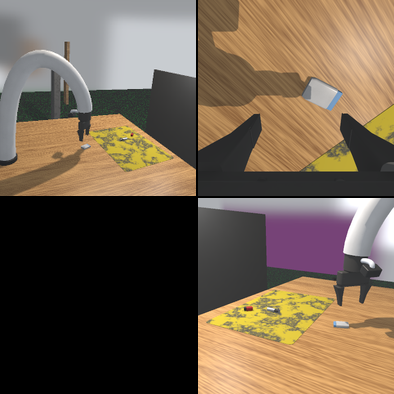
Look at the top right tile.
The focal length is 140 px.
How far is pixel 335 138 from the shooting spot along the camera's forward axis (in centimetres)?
22.3

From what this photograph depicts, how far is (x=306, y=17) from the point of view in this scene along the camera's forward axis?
0.513 feet

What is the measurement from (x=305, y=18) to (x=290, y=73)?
67mm

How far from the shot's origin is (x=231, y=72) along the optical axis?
0.186 meters

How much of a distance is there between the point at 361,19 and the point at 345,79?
0.236 feet

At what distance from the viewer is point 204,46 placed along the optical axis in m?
0.173

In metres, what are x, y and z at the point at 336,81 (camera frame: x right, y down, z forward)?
(0.055, -0.023, 0.185)

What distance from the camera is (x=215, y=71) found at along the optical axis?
0.186 metres

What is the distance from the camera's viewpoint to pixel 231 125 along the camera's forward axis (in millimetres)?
220

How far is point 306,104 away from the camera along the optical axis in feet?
0.659

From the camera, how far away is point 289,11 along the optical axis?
0.155 meters

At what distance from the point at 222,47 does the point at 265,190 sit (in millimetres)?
175

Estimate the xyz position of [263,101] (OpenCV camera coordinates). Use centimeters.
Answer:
(-4.7, 0.6, 20.1)

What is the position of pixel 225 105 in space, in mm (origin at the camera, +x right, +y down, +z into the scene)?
(-105, 11, 206)

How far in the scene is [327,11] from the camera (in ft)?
0.503
